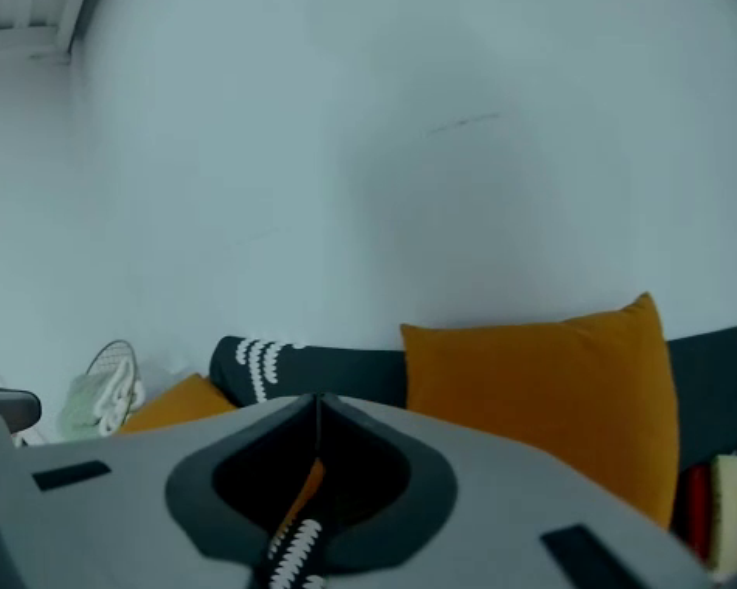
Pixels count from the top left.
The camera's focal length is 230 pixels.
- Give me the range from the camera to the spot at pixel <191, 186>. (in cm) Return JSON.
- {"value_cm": 46.3}
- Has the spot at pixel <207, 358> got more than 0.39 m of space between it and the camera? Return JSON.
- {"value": true}
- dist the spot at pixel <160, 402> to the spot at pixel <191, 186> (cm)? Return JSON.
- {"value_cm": 61.0}
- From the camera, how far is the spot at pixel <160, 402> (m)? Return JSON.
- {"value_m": 0.467}
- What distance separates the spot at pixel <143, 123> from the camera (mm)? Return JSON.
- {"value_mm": 424}
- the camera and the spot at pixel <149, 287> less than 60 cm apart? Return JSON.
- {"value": false}
